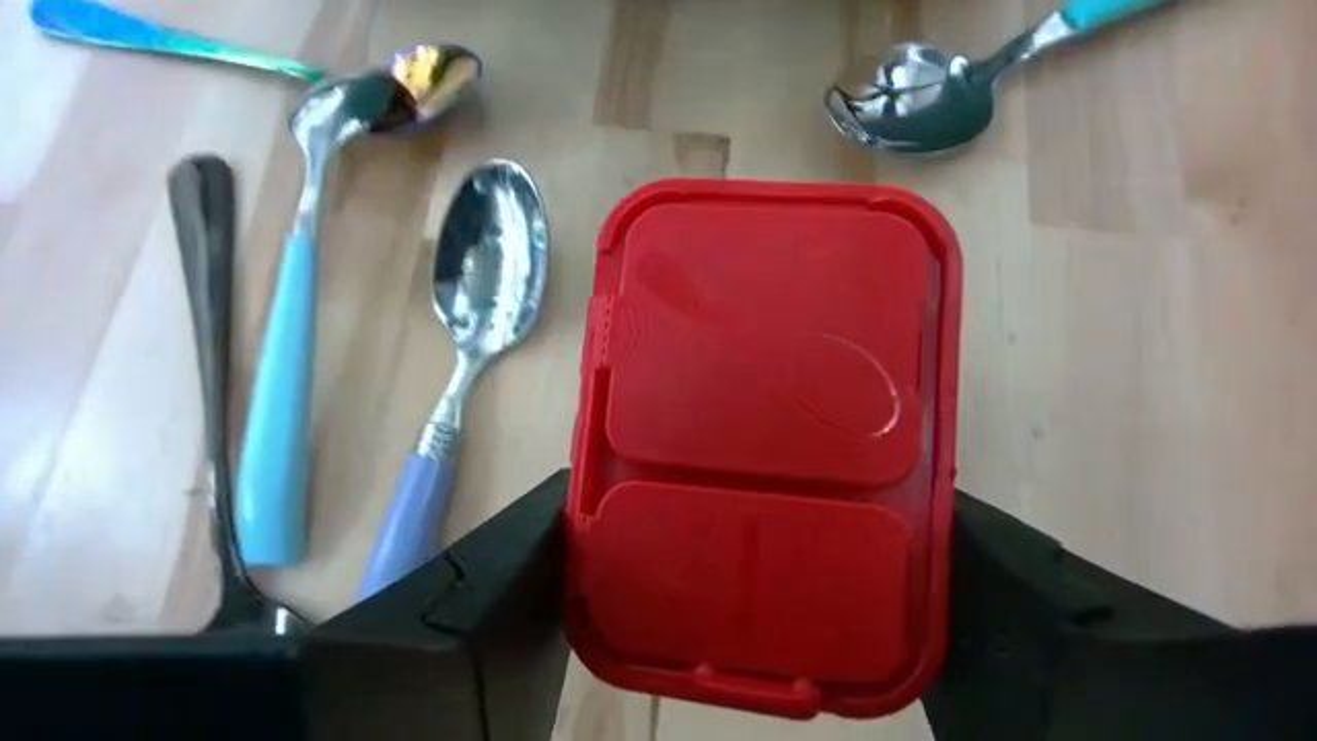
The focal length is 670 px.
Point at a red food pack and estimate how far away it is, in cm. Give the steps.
Pixel: (762, 441)
Opposite edges: (573, 442), (955, 456)
Size in pixels = √((955 − 573)² + (456 − 442)²) = 382 px
Actual size ≈ 4.6 cm
Depth = focal length × actual size ÷ size in pixels = 670 × 4.6 ÷ 382 = 8.1 cm
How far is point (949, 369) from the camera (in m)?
0.080
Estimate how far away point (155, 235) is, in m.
0.202
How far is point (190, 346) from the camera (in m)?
0.191
